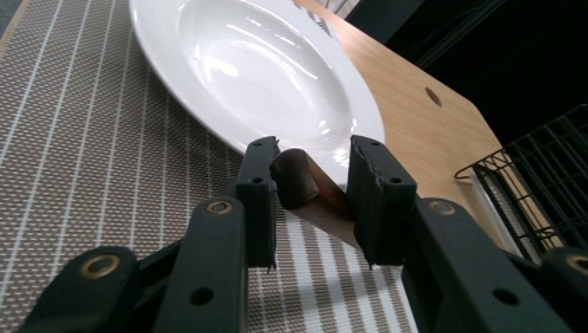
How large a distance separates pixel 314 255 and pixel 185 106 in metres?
0.117

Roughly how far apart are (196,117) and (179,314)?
0.115 m

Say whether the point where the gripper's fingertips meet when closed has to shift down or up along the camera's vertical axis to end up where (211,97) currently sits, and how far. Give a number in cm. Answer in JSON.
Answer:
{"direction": "up", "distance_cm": 4.2}

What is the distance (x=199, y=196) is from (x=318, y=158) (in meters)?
0.081

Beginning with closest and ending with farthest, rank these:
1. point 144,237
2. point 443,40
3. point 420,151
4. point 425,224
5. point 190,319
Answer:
point 190,319
point 425,224
point 144,237
point 420,151
point 443,40

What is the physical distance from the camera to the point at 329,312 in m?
0.176

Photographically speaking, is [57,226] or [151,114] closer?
[57,226]

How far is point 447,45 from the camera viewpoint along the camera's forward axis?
157.2cm

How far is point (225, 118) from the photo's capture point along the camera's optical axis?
0.167 metres

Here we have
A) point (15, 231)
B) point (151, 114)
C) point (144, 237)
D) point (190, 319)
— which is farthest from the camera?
point (151, 114)

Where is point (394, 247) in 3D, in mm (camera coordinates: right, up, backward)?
(29, -23, -86)

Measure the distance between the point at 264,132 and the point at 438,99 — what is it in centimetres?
48.1

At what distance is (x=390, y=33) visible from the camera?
6.142 ft

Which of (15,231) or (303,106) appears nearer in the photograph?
(15,231)

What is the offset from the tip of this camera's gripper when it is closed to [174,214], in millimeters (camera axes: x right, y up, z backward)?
(-71, -22, -41)

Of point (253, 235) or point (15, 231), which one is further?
point (15, 231)

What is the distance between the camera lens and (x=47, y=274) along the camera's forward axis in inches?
4.45

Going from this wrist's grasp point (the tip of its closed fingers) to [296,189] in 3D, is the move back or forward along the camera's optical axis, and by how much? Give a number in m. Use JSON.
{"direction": "back", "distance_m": 0.023}

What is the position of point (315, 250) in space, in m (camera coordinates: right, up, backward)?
(0.014, -0.054, -0.195)

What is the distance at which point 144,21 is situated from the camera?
0.160 meters

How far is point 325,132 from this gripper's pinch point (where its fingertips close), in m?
0.145

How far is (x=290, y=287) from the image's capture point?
170mm

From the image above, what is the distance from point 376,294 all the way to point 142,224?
0.155 meters

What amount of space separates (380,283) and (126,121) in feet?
0.635

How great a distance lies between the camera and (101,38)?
18.3 centimetres

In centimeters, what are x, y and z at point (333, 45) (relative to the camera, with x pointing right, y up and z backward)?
(4.0, 12.3, -30.3)

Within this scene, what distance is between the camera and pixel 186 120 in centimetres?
18.9
